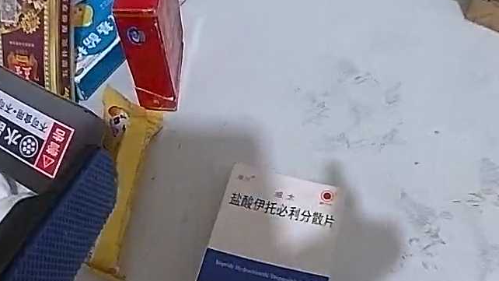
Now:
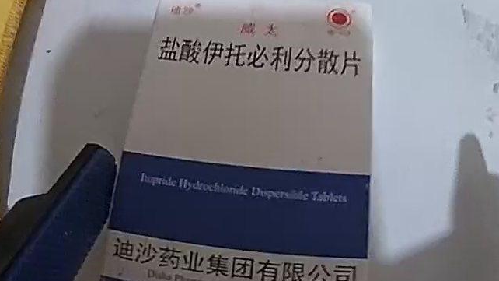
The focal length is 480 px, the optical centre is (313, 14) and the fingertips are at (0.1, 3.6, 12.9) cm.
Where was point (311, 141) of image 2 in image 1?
[302, 256]
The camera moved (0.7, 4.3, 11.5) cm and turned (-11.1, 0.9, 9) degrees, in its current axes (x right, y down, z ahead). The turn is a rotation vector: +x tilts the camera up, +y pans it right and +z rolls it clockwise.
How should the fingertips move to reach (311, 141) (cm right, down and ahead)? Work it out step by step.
In image 1: (302, 256)
Lens distortion: too large to triangulate
Depth by eye: about 10.8 cm
Right of the camera = (x - centre x) * depth / focal length = (311 - 313) * 10.8 / 480 = 0.0 cm
Down from the camera = (y - centre y) * depth / focal length = (141 - 14) * 10.8 / 480 = 2.9 cm
Offset = (right, down, depth) - fingertips = (0.0, 2.9, 10.8) - (0.1, 3.6, 12.9) = (-0.1, -0.7, -2.1) cm
Would closing now pinch that exact spot? maybe
